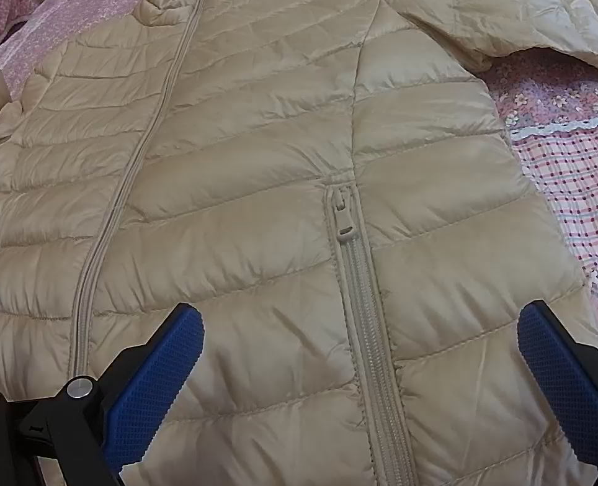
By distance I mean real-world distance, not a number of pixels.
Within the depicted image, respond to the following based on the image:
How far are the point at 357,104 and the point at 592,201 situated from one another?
0.129m

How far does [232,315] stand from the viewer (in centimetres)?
13.8

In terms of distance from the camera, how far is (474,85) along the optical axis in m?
0.174

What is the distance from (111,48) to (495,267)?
0.387 m

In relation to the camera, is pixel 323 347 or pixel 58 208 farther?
pixel 58 208

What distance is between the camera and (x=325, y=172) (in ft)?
0.537

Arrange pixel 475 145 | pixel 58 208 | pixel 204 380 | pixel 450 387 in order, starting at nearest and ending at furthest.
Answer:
pixel 450 387
pixel 204 380
pixel 475 145
pixel 58 208

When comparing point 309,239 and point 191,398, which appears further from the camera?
point 309,239

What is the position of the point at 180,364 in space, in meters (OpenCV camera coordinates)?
(-0.034, 0.034, 0.100)

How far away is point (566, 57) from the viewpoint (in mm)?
191

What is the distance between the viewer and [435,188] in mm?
145

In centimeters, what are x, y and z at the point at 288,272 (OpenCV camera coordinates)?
(-0.4, 1.1, 14.2)

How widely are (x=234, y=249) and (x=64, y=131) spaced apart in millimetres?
215

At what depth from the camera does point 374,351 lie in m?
0.121

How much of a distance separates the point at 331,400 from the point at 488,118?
14.3 centimetres

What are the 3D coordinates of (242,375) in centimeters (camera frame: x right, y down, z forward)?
(-2.1, 4.6, 12.7)

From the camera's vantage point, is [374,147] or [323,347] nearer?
[323,347]

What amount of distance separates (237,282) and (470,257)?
8.6 cm

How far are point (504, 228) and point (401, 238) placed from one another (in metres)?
0.040

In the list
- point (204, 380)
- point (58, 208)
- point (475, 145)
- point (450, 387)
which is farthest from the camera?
point (58, 208)

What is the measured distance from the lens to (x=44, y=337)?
0.156 meters

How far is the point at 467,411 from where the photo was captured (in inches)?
4.02

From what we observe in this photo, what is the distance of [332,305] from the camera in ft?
0.433
